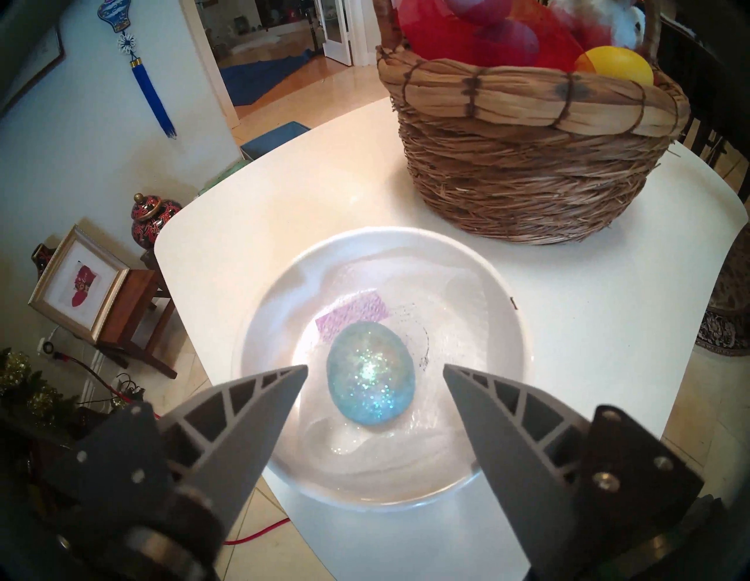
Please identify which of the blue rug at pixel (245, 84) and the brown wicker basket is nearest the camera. the brown wicker basket
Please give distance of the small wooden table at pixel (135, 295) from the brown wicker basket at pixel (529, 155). about 1.146 m
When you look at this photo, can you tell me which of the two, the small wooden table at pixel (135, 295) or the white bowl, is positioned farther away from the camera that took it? the small wooden table
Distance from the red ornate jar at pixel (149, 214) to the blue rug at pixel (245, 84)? about 3.003 m
